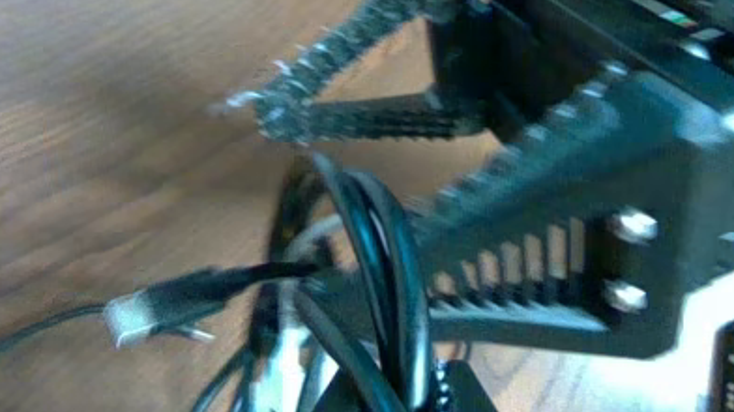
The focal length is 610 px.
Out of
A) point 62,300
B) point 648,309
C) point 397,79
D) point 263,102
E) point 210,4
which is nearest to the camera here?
point 648,309

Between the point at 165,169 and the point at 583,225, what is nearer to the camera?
the point at 583,225

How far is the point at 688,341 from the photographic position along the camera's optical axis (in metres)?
0.497

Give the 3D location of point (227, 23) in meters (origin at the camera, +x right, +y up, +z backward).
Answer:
(-0.112, 0.147, -0.492)

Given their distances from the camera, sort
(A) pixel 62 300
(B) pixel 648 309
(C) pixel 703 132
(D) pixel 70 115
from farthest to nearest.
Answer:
(D) pixel 70 115
(A) pixel 62 300
(B) pixel 648 309
(C) pixel 703 132

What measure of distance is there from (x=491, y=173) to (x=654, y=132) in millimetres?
31

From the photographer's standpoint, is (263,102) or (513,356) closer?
(263,102)

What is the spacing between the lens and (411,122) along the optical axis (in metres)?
0.203

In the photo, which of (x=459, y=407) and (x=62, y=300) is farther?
(x=62, y=300)

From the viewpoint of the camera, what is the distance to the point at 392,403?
0.081 meters

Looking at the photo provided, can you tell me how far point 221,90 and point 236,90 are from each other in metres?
0.011

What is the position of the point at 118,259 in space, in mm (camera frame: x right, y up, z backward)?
(-132, -28, -335)

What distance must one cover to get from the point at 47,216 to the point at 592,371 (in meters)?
0.363

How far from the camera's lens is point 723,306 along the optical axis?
54.9cm

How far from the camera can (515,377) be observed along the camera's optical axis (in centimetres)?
40.0

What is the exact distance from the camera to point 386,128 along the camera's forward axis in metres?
0.201

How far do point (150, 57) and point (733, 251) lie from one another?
40.4cm

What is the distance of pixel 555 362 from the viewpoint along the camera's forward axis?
0.422 meters

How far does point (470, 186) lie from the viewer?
118 millimetres

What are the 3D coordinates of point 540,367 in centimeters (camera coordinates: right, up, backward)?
(11.9, -11.0, -41.3)

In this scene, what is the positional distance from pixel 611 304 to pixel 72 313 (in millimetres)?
269

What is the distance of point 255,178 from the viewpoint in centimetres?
40.7

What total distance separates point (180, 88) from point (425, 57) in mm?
253
